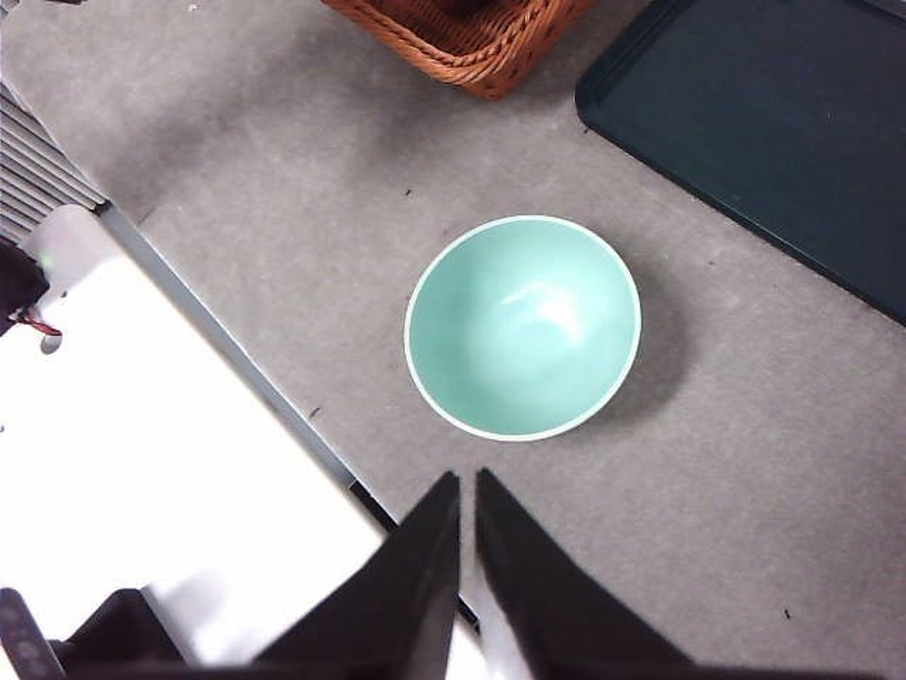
camera depth of the bowl (cm): 38
the bowl width across (cm): 13
estimated depth of the tray (cm): 37
